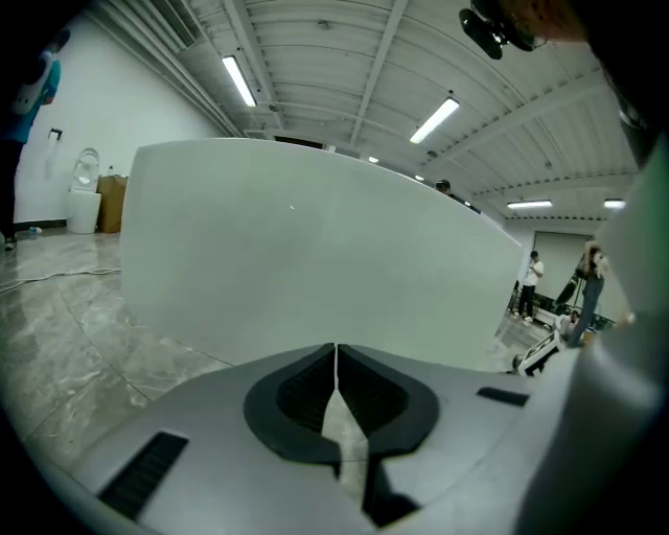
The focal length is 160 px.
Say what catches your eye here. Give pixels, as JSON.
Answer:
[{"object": "ribbed ceiling", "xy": [314, 52]}]

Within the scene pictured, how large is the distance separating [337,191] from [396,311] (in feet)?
0.970

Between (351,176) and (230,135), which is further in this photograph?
(230,135)

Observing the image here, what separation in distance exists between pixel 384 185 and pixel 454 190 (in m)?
5.031

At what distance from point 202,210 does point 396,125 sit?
368.7cm

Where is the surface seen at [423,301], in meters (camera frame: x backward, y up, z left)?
(-0.348, -0.083, -0.220)

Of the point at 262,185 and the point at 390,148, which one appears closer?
the point at 262,185

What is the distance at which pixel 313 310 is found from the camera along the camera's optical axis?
1.104 ft

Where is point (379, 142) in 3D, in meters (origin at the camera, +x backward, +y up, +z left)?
(-3.061, 2.944, -1.098)

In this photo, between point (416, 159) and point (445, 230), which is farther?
point (416, 159)

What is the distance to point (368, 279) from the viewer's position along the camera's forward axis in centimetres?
32.8

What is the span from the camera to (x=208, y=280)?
31.0 cm

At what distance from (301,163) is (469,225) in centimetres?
41.7

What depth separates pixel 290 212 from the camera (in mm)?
293

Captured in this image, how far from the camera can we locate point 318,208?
0.294m

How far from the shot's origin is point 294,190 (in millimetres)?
284

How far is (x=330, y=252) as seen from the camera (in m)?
0.313

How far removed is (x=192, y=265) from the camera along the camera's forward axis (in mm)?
300
